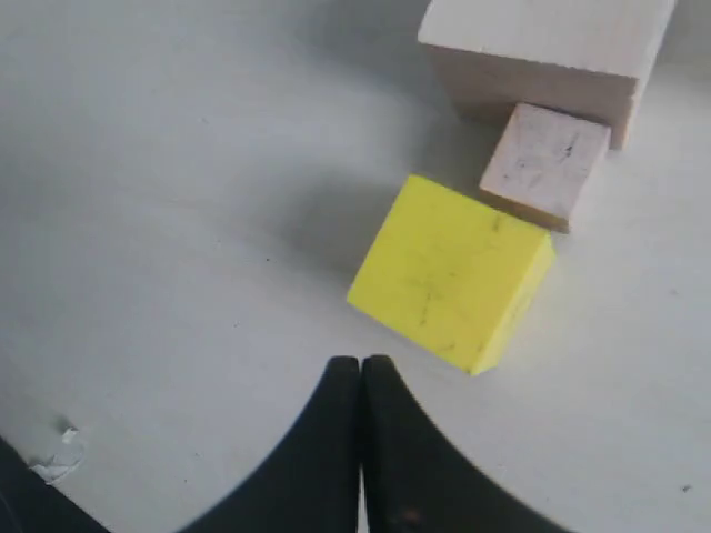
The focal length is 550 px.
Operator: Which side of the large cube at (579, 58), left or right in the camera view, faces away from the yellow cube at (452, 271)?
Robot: right
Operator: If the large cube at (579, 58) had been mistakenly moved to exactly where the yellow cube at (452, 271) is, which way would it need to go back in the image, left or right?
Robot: right
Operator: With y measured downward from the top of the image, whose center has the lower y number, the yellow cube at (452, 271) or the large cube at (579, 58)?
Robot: the large cube
